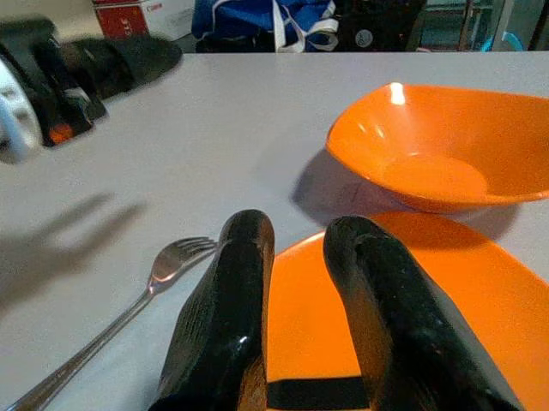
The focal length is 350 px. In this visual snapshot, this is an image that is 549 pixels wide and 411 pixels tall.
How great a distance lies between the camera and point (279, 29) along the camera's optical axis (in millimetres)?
705

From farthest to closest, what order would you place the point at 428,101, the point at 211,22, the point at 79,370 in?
the point at 211,22 > the point at 428,101 > the point at 79,370

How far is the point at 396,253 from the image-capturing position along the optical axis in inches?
2.86

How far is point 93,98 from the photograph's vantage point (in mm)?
176

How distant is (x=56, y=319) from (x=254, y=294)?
0.225 meters

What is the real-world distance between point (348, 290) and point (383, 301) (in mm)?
21

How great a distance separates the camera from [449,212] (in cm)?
24.0

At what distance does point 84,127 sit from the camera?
0.568 ft

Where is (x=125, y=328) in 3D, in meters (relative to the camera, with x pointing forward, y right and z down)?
(0.217, -0.093, 0.079)

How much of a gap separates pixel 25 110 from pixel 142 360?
0.143 metres

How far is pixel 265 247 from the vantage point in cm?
8.2

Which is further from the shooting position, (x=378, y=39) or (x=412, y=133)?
(x=378, y=39)

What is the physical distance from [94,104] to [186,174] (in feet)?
0.595

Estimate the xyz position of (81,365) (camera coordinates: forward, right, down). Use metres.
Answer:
(0.201, -0.112, 0.095)

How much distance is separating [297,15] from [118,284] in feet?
2.263

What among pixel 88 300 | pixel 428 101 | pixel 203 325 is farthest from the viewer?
pixel 428 101

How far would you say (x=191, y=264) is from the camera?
252 millimetres

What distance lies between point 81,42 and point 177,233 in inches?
6.09

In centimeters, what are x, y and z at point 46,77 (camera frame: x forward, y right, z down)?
(16.0, -10.6, -5.8)

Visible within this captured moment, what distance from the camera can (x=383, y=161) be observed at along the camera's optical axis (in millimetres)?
322

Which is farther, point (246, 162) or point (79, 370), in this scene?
point (246, 162)

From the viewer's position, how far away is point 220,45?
32.10 inches

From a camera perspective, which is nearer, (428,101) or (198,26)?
(428,101)
